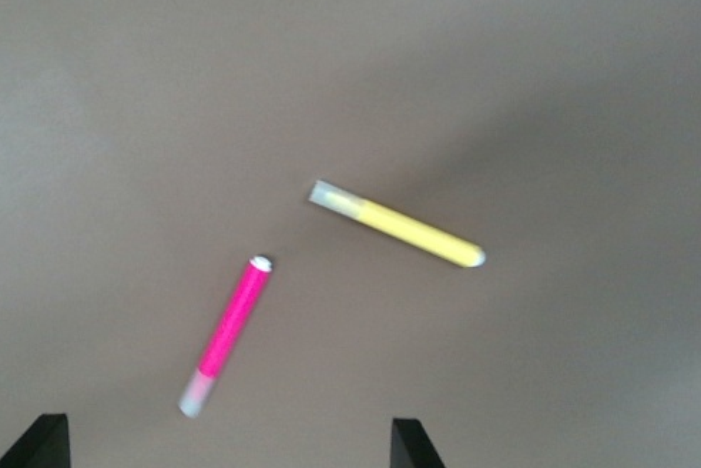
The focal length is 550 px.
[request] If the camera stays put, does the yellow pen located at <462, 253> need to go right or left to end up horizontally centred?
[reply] left
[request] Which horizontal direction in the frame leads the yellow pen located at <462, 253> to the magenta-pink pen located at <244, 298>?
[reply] left
